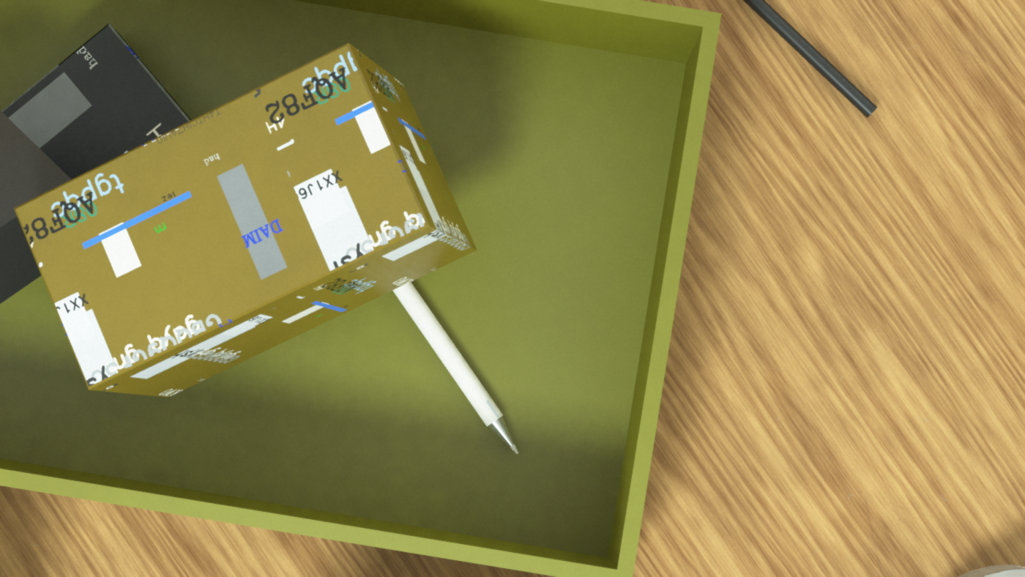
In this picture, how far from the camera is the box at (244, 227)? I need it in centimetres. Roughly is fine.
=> Close to 68 cm.
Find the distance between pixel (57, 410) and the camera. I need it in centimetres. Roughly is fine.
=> Close to 79 cm.
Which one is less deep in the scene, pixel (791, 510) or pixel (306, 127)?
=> Pixel (306, 127) sits closer.
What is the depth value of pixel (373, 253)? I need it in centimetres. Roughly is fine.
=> 67 cm or so.
